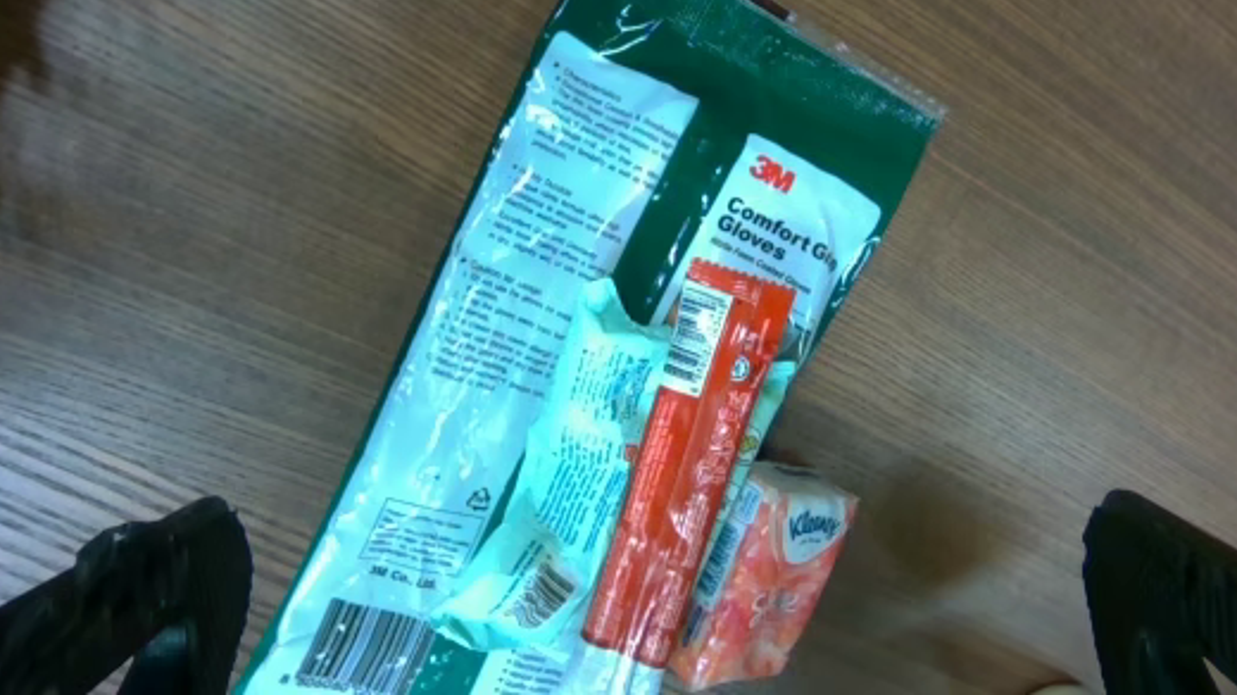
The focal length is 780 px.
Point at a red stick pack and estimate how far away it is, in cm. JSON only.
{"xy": [733, 305], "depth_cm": 23.0}
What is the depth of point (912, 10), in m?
0.287
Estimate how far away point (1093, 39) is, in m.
0.308
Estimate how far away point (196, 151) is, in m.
0.232
